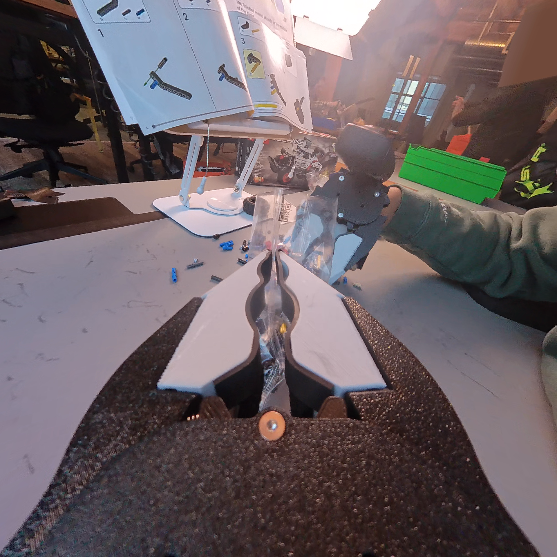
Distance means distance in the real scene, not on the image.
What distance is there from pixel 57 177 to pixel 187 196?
2.09m

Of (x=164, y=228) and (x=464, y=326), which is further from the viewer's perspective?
(x=164, y=228)

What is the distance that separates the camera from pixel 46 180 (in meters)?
1.91

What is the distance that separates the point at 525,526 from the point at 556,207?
41.0 cm

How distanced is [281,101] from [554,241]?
45.3 centimetres

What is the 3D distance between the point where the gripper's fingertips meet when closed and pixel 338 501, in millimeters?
124

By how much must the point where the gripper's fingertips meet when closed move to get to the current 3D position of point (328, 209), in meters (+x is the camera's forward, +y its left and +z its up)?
(0.030, -0.039, 0.040)

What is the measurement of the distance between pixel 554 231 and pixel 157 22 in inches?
22.23

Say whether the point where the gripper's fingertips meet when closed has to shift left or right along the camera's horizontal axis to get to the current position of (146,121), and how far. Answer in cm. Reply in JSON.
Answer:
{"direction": "left", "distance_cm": 14.8}

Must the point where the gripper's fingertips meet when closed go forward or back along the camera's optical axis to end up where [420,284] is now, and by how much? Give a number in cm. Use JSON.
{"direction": "forward", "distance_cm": 25.0}

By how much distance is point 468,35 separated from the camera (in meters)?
4.37

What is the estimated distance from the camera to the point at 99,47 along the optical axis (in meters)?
0.23

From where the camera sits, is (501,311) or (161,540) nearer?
(161,540)

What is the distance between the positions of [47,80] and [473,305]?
253.0 cm

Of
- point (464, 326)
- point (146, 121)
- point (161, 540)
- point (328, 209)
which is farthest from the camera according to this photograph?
point (464, 326)

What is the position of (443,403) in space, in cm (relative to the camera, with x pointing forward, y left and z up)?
(6.1, -4.3, -3.3)

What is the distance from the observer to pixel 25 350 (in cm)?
19.3

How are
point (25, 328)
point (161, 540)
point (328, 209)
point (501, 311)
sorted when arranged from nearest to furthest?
point (161, 540)
point (328, 209)
point (25, 328)
point (501, 311)

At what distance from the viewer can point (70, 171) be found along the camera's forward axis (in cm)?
181.4

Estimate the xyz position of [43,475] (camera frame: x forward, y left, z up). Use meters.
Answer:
(0.140, 0.141, -0.118)

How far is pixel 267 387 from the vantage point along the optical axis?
0.20 meters

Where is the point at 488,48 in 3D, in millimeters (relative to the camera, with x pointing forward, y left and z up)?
(4361, -3928, 4290)

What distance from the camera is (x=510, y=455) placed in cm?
20.2

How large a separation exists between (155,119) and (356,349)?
1.059 ft

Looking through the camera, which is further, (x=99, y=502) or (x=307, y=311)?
(x=307, y=311)

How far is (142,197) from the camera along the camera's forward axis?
1.491ft

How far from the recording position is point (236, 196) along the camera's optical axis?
0.53 metres
